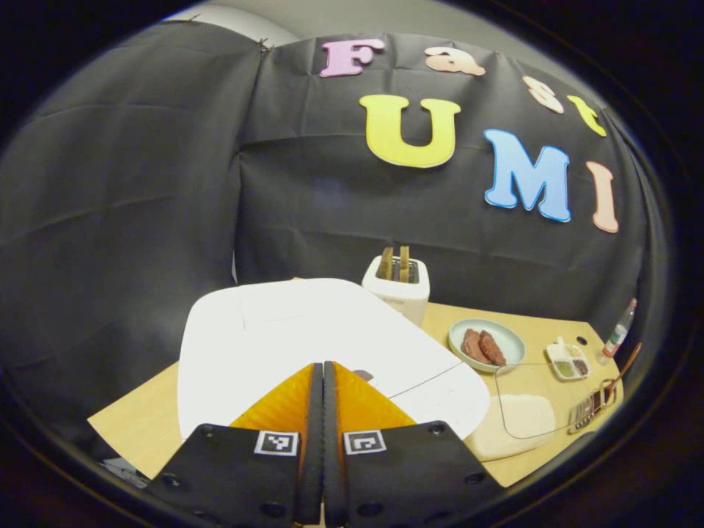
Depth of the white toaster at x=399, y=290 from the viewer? About 44.2cm.
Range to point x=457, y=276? About 73.6cm.
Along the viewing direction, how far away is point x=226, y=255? About 90.1cm.
